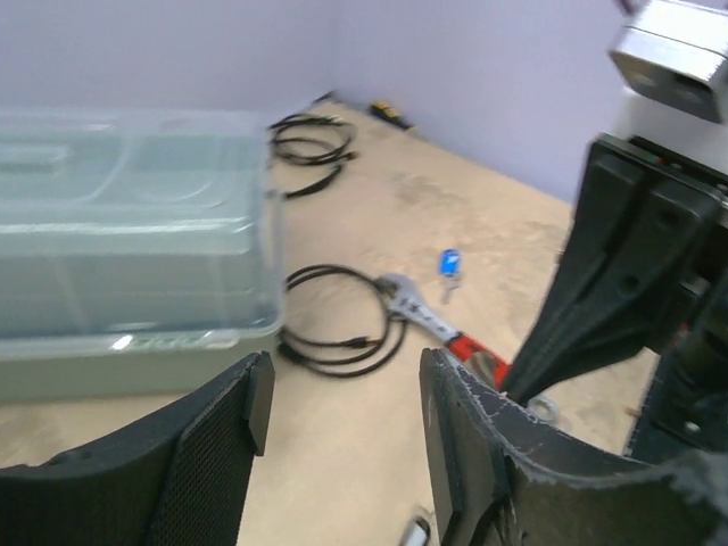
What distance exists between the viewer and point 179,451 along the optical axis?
0.078m

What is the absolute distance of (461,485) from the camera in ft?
0.307

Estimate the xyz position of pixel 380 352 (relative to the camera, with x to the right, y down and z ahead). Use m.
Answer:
(0.019, 0.089, 0.549)

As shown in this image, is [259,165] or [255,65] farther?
[255,65]

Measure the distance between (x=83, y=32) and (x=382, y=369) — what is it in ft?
1.773

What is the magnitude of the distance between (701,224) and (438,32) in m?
0.756

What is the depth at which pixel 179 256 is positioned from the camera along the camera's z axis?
36.5 cm

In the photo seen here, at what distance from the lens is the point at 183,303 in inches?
15.47

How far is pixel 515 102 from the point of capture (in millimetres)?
812

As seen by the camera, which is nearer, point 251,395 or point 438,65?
point 251,395

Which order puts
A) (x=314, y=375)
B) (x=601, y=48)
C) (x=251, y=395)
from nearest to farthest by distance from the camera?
(x=251, y=395) < (x=314, y=375) < (x=601, y=48)

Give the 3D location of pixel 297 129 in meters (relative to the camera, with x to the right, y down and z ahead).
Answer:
(-0.119, -0.258, 0.883)

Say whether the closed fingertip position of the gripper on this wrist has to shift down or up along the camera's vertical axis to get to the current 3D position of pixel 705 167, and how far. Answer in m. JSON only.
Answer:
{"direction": "up", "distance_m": 0.068}

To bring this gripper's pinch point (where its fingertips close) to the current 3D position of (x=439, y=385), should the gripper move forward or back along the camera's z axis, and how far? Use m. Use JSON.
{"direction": "back", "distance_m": 0.022}

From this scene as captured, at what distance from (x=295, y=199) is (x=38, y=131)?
1.193 feet

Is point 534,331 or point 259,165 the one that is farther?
point 259,165

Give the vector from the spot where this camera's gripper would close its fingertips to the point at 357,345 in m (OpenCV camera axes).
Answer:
(-0.002, 0.055, 0.398)

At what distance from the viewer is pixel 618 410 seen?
0.520 metres

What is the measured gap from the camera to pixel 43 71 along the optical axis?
0.583m

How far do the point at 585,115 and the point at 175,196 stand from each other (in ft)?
2.114

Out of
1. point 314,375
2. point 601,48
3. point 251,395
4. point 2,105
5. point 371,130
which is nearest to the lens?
point 251,395

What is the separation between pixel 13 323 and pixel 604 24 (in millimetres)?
777

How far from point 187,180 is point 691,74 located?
336 mm

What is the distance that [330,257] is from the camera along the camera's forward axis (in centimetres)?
65.6

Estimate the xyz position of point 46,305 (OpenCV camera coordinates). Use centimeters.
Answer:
(-24.4, 2.5, 37.7)

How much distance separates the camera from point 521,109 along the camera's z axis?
812 mm

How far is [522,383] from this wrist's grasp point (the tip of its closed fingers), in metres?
0.125
